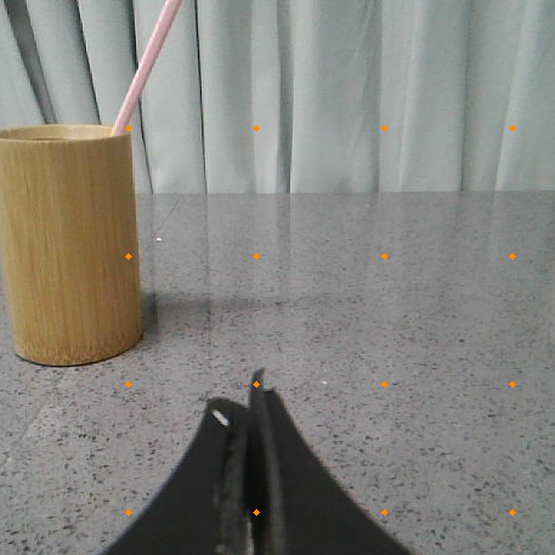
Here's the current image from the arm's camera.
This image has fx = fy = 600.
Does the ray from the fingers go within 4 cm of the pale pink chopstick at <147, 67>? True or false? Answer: false
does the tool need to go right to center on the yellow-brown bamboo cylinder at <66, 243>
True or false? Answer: false
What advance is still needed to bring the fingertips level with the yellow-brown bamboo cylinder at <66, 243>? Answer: 21.2 cm.
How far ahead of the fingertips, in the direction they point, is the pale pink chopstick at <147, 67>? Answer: About 25.1 cm along the axis.
